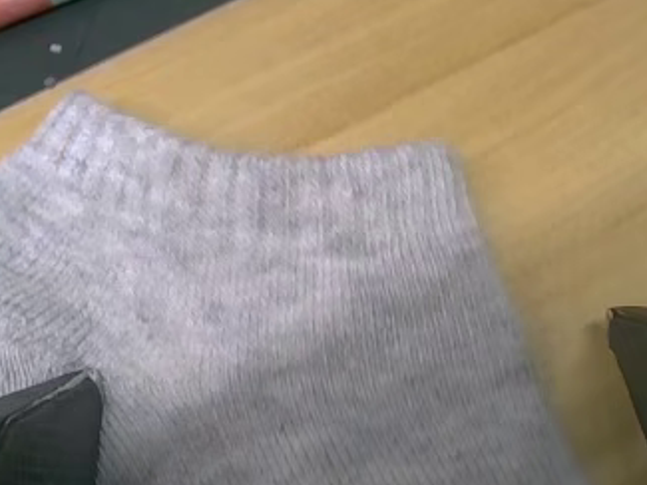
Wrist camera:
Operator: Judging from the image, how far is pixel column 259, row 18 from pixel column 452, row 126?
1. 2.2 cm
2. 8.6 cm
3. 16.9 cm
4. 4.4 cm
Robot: 4
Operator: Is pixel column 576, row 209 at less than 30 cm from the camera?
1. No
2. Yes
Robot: 2
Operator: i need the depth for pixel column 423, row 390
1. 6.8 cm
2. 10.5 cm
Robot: 2
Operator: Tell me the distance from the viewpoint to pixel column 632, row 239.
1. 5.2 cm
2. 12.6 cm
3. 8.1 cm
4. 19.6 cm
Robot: 2
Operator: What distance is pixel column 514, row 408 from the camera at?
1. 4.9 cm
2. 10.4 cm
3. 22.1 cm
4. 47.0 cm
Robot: 2
